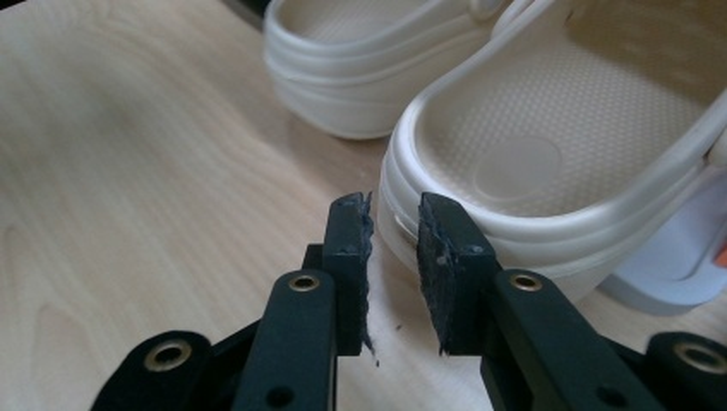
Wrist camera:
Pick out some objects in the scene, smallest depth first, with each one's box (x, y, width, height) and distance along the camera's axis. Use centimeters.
- black object: [417, 194, 310, 217], 6.6 cm
- black object: [93, 194, 279, 217], 7.6 cm
- white clog shoe: [264, 0, 240, 139], 15.5 cm

